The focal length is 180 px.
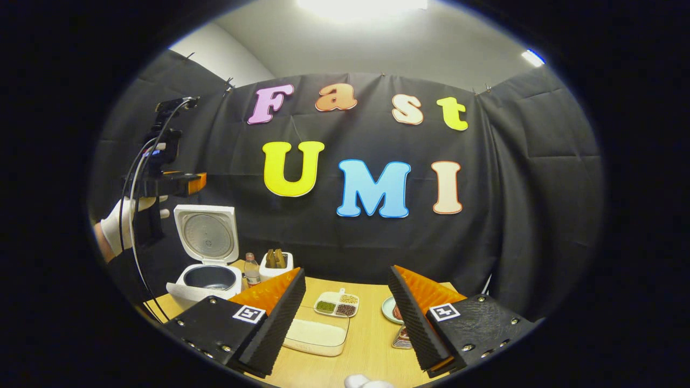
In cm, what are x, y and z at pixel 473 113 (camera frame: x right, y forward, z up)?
(86.0, 79.3, 63.5)

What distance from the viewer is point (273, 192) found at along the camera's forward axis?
0.812 meters

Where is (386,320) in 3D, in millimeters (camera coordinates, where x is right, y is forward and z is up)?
(140, 435, -479)

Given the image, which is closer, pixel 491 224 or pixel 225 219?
pixel 225 219

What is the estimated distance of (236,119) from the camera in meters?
0.827

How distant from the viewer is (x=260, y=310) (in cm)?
6.2

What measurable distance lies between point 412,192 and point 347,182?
0.314m

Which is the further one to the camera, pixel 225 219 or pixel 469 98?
pixel 469 98

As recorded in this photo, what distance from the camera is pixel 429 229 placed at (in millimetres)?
771

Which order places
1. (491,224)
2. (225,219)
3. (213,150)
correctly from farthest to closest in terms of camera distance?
1. (213,150)
2. (491,224)
3. (225,219)

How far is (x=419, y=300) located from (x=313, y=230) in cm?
76.3

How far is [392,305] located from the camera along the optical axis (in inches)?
20.33

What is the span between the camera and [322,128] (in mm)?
822

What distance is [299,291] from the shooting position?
115 millimetres

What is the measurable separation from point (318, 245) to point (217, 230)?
1.588 ft

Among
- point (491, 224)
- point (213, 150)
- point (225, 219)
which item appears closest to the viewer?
point (225, 219)

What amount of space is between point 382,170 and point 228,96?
1.235 m

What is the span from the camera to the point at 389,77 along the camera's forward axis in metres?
0.851

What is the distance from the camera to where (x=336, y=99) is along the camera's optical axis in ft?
2.740

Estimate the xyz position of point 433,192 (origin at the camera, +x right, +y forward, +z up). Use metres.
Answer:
(0.434, 0.783, 0.029)

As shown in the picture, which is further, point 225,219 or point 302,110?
point 302,110

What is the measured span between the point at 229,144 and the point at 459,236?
1433mm

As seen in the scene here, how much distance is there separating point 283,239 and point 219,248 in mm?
386
